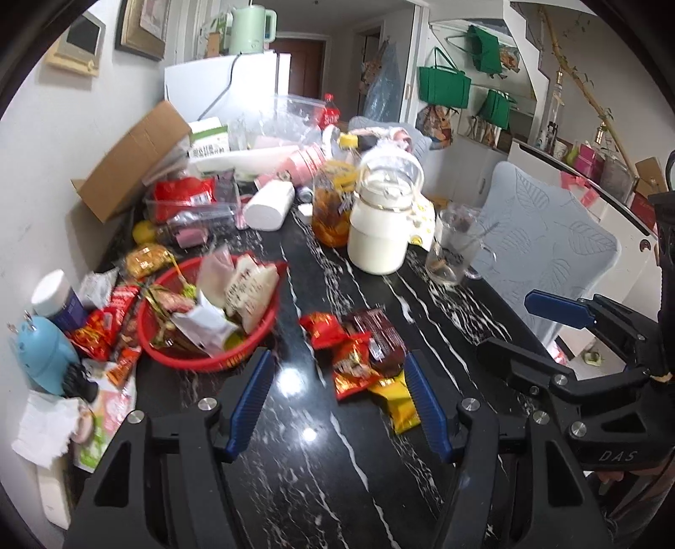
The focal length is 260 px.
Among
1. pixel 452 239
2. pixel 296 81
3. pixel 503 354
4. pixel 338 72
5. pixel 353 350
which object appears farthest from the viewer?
pixel 296 81

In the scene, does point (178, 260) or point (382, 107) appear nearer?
point (178, 260)

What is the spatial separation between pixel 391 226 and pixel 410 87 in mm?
1883

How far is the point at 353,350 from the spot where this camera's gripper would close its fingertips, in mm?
148

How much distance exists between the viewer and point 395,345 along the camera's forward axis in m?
0.292

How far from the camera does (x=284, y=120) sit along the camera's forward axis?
574 mm

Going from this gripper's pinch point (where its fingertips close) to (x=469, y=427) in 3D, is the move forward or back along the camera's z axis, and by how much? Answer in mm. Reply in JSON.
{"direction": "back", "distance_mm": 66}

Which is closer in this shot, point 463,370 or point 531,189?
point 463,370

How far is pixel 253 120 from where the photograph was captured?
24.27 inches

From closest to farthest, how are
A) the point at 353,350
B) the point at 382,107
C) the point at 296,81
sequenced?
the point at 353,350 < the point at 382,107 < the point at 296,81

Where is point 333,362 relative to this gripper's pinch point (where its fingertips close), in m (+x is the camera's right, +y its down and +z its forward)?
(-0.002, 0.053, 0.156)

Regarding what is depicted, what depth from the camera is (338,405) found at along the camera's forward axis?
10.06 inches

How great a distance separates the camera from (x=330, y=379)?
0.278 metres

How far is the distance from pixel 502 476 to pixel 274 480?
24.4cm

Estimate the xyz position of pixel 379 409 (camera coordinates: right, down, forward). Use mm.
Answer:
(47, 133, 254)

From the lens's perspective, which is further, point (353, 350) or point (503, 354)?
point (353, 350)

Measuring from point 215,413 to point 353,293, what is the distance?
1.064 feet

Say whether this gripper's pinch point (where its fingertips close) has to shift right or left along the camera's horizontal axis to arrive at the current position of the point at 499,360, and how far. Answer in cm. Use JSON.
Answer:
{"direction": "right", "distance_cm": 7.6}

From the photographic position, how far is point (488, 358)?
106mm

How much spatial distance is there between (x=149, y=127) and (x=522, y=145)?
6.282ft

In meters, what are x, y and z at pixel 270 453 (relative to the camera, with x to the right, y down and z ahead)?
(-0.063, 0.162, 0.207)

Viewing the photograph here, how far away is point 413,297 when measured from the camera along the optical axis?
391mm

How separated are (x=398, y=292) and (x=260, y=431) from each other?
283 millimetres

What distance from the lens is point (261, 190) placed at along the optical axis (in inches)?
20.51

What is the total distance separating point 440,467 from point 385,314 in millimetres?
219

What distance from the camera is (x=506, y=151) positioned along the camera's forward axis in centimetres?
194.9

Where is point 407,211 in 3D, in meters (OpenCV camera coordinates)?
(0.102, -0.106, 0.353)
